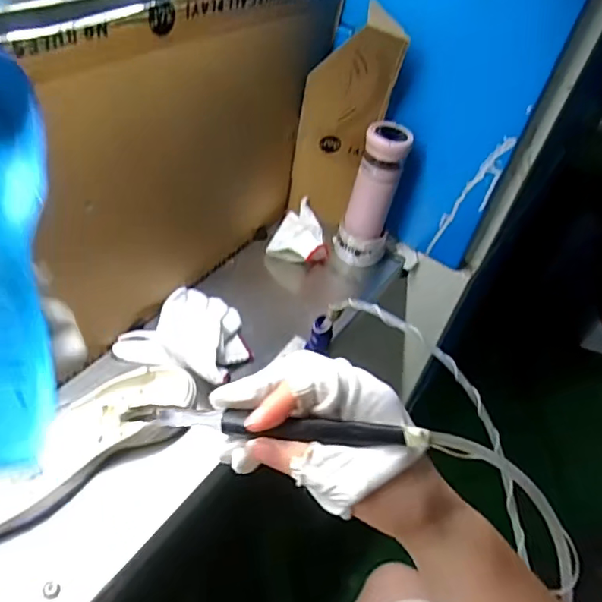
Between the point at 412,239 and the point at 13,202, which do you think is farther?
the point at 412,239

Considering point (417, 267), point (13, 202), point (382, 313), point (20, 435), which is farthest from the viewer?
point (417, 267)

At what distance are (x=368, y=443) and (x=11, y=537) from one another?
1.428ft

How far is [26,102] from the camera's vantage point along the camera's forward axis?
0.323 meters

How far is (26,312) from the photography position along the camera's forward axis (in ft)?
0.982

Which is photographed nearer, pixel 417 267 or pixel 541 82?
pixel 541 82

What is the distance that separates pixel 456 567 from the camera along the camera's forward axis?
0.304 m

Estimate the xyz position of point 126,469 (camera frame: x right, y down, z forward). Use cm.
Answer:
(-19.4, 18.7, 61.0)

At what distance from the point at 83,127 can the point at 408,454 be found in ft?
1.390

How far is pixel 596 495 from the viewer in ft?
5.706

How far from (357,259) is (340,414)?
0.647m

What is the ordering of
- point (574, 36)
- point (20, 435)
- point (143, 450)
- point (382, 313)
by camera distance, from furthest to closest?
point (574, 36) > point (143, 450) > point (382, 313) > point (20, 435)

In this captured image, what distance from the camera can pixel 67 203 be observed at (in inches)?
21.03

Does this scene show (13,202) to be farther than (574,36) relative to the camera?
No

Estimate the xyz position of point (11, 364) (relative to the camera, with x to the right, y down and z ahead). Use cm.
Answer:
(-15.0, 3.3, 28.3)

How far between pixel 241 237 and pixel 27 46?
505mm

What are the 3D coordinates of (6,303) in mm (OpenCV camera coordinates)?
(-158, 1, 293)

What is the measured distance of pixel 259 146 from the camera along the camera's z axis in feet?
2.686

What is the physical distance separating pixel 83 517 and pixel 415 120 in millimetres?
723

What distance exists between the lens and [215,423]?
12.08 inches

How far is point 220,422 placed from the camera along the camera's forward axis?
0.308 metres

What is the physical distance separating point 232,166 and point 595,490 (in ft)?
5.303

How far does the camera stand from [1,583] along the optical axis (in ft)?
1.689
